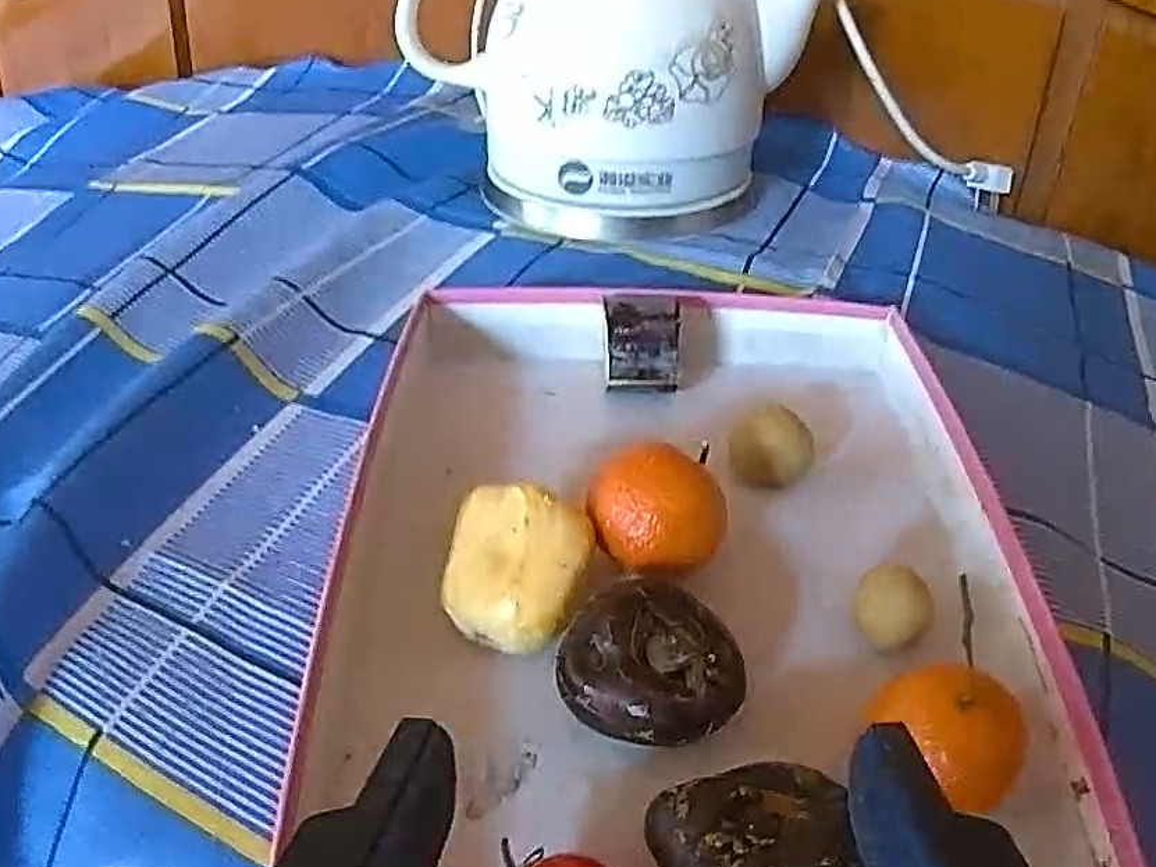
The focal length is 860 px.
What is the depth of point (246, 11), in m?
0.615
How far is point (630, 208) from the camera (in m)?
0.413
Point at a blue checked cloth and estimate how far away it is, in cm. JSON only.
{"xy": [17, 423], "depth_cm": 27.5}
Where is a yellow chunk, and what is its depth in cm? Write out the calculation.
Position in the image: (519, 549)
Opposite edges: (490, 645), (538, 486)
Span in pixels = sqrt((538 - 490)^2 + (645 - 486)^2) = 166 px
Real span ≈ 4.5 cm
Distance from the camera = focal length * real span / span in pixels = 860 * 4.5 / 166 = 23.3 cm
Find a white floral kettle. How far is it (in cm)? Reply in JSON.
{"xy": [628, 64], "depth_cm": 36.1}
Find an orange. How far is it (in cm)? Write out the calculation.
Position in the image: (658, 511)
Opposite edges: (633, 445), (681, 572)
Span in pixels = sqrt((681 - 633)^2 + (572 - 445)^2) = 136 px
Real span ≈ 3.8 cm
Distance from the camera = focal length * real span / span in pixels = 860 * 3.8 / 136 = 24.0 cm
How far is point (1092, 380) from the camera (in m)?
0.367
